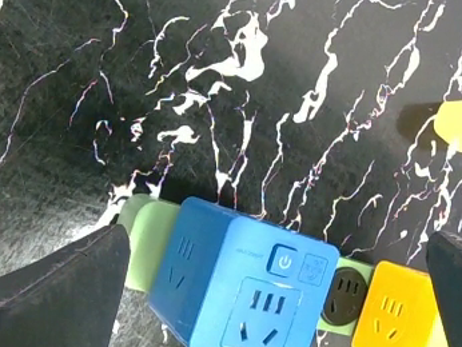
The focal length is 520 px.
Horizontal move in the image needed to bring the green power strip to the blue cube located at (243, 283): right.
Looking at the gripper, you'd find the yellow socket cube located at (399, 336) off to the right in this shot.
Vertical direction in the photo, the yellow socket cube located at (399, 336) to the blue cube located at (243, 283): up.
